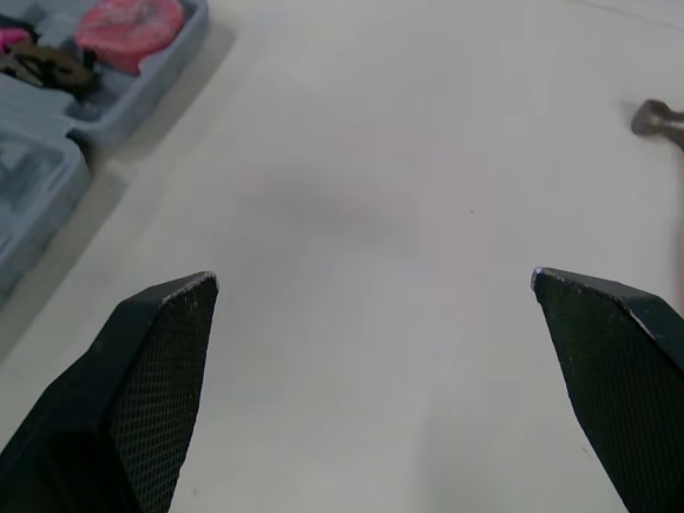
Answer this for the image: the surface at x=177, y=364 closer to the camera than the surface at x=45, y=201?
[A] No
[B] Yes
[B]

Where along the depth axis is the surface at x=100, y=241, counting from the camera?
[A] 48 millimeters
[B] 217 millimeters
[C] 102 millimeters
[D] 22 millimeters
[B]

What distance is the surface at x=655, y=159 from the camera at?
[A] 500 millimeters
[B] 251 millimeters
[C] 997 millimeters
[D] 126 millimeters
[B]

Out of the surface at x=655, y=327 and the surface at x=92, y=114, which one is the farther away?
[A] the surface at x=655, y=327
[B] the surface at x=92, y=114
[B]

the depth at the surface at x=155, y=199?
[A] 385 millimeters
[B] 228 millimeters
[B]

